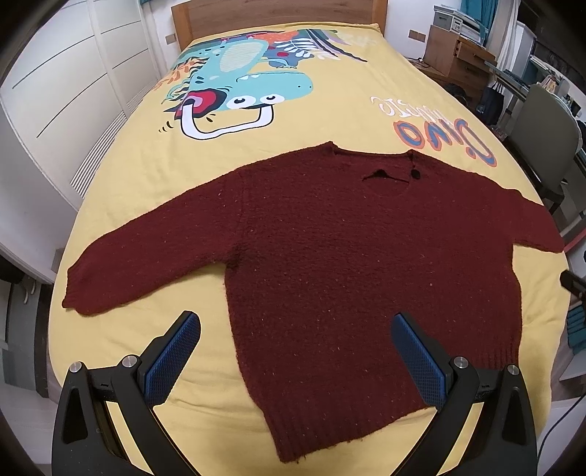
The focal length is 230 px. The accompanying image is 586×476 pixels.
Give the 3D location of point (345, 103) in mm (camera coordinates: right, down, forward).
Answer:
(143, -415, 541)

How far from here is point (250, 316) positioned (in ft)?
0.925

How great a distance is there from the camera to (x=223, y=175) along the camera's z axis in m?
0.399

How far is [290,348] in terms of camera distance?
262 mm

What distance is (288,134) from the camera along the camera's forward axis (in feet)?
1.521

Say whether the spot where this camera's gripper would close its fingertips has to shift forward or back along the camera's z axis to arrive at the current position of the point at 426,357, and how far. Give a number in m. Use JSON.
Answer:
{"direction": "back", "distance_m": 0.059}

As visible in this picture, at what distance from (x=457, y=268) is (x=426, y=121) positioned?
457mm

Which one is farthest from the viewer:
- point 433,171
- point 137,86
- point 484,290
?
point 137,86

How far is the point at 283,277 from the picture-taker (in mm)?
304

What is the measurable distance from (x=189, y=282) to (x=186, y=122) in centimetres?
49.2

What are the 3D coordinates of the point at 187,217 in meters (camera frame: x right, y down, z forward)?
(-0.186, -0.053, 0.355)

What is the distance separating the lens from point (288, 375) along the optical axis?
0.247 metres

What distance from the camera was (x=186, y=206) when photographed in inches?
14.41

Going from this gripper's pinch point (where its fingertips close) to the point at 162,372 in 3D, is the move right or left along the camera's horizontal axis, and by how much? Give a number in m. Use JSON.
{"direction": "left", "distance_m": 0.052}

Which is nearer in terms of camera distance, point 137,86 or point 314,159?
point 314,159

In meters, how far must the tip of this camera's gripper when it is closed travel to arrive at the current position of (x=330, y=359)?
0.166

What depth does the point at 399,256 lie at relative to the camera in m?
0.317

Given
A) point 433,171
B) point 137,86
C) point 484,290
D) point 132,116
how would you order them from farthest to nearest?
point 137,86 > point 132,116 > point 433,171 > point 484,290

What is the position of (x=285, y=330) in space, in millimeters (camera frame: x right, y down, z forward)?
(-13, 104, 273)

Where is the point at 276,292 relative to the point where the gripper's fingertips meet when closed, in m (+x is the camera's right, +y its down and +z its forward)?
(-0.025, 0.023, 0.165)

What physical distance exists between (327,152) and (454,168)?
298 millimetres

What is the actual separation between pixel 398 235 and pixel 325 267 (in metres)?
0.132

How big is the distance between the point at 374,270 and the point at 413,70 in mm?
1228

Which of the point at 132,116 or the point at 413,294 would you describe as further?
the point at 132,116

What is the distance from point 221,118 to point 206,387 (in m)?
0.612

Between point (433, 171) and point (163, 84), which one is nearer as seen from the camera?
point (433, 171)

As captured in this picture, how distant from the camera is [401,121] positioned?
0.499 meters
